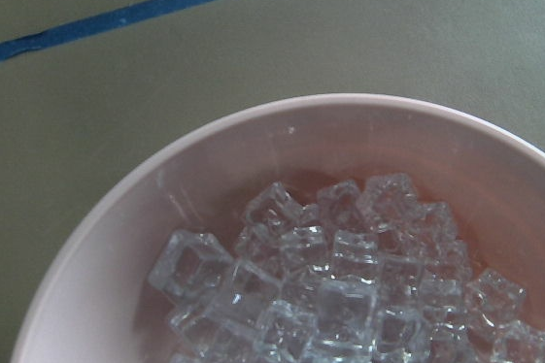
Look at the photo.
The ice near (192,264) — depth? 18.7 cm
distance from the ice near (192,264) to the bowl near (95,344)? 4.5 cm
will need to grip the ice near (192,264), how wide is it 2.7 cm
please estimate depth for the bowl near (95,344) 16.1 cm
